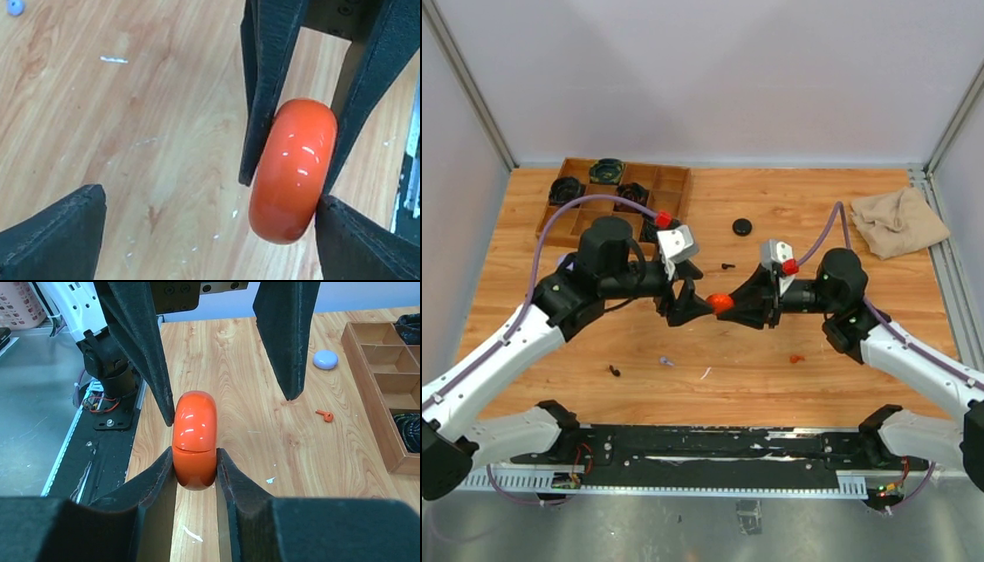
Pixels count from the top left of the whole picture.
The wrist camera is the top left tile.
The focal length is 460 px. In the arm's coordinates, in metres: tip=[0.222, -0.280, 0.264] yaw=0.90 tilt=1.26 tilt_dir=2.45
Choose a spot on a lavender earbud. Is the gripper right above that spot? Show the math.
Lavender earbud: at (13, 1)
Spot straight below the gripper: (190, 277)
Gap right in the image ≈ -0.185 m
Gap up in the image ≈ 0.253 m
Image right, in the arm's axes = (cos(yaw), sin(yaw)) = (cos(0.90), sin(0.90)) = (0.622, 0.783)
Image up, in the arm's axes = (-sin(yaw), cos(yaw)) = (-0.783, 0.622)
Move = gap right * image right + gap up * image up = -0.185 * (0.622, 0.783) + 0.253 * (-0.783, 0.622) = (-0.313, 0.013) m
Goal = tip + move = (0.222, -0.280) + (-0.313, 0.013) = (-0.091, -0.267) m
Length of the move = sqrt((-0.313)^2 + 0.013^2) = 0.313 m
Lined up (within 0.02 m)? 0.313 >= 0.02, so no
